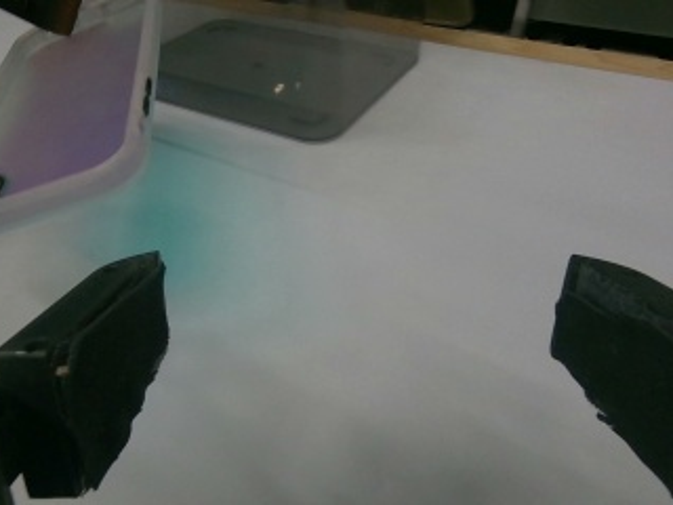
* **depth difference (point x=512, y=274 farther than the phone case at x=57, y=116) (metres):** 0.04
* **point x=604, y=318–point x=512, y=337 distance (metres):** 0.11
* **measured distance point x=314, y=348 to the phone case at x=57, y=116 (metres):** 0.13
